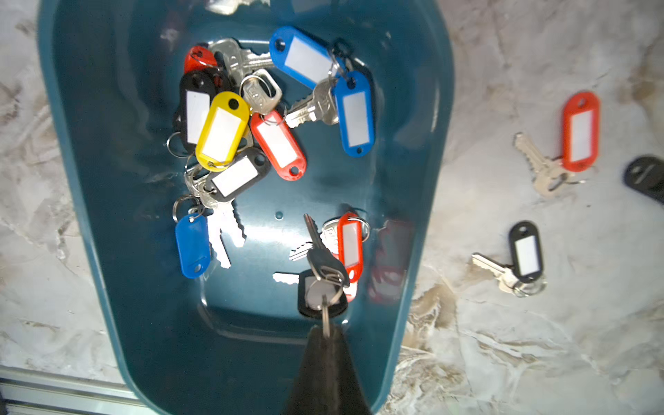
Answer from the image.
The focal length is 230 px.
Length of the blue tag at 192,239 (longest side)? Round it. Answer in a sentence.
The estimated length of the blue tag at 192,239 is 2 inches.
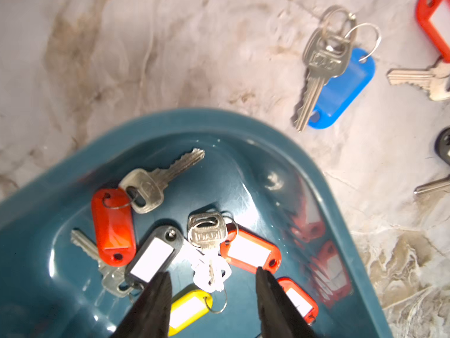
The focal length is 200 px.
Length of the red tag at 113,220 (longest side)? Round it. Answer in a sentence.
The estimated length of the red tag at 113,220 is 2 inches.
